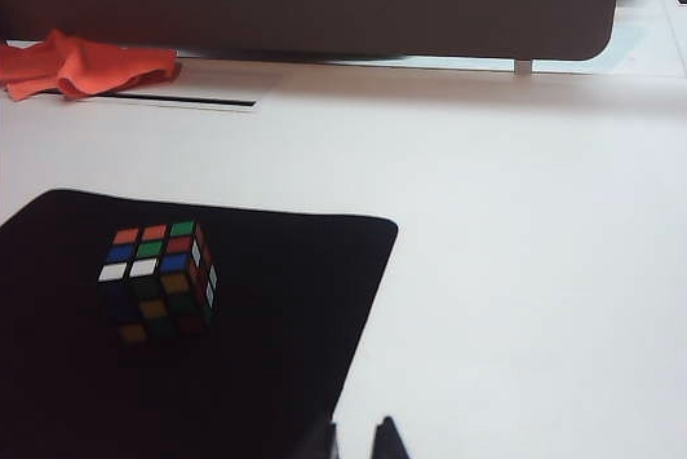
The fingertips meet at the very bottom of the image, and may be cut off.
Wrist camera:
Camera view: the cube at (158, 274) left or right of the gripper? Left, as far as I can tell.
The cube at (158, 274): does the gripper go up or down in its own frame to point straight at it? Move the gripper down.
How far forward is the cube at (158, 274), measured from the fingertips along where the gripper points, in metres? Approx. 0.238 m.
